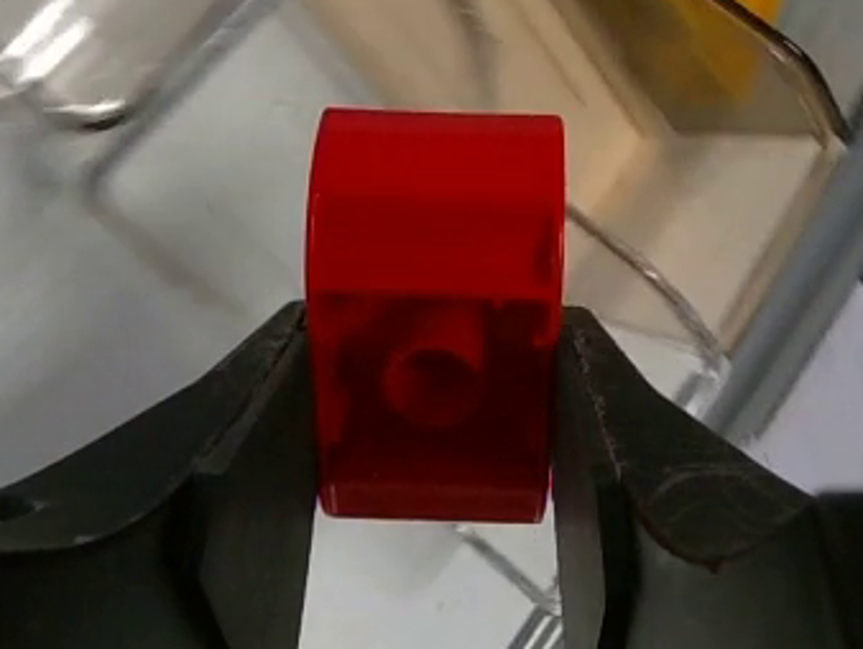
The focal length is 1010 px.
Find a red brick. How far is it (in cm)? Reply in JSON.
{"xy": [435, 284], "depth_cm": 12.6}
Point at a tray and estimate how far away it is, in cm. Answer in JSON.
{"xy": [60, 67], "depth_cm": 21.8}
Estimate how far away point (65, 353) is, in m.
0.23
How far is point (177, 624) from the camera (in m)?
0.07
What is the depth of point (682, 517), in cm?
7.2
